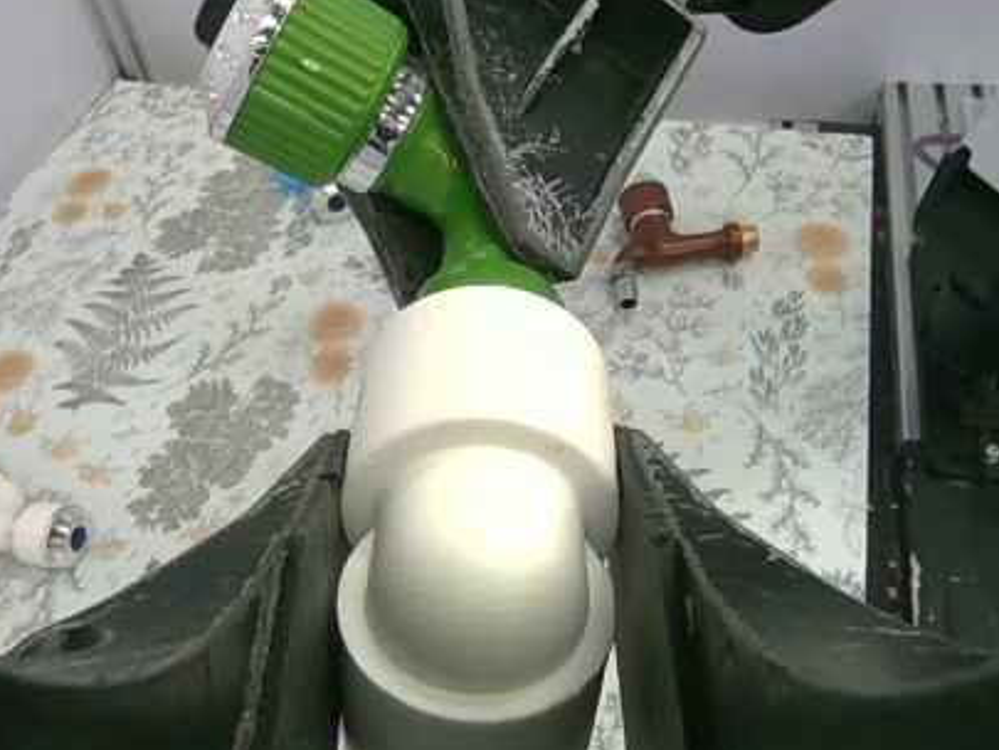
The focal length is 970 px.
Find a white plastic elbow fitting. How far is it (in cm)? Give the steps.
Position in the image: (482, 460)
Opposite edges: (349, 564), (606, 571)
Size in pixels = sqrt((606 - 349)^2 + (571 - 564)^2) = 257 px
Physical size ≈ 3.1 cm
Depth = focal length * physical size / size in pixels = 970 * 3.1 / 257 = 11.7 cm
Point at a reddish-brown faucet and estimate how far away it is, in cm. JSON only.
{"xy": [652, 245], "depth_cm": 68.3}
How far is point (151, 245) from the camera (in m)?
0.768
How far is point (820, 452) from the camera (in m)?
0.579
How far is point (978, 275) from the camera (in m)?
0.517
